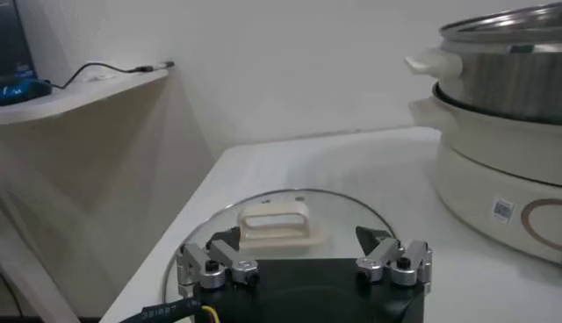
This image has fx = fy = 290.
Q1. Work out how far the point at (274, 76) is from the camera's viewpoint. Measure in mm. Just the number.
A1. 660

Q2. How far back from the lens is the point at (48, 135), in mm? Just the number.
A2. 816

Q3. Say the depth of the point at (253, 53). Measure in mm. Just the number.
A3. 645

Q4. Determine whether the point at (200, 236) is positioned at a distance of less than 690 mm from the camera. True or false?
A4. True

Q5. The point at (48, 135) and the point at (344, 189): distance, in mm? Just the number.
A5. 855

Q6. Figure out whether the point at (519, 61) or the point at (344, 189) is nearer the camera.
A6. point at (519, 61)

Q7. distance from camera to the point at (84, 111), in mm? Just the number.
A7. 765

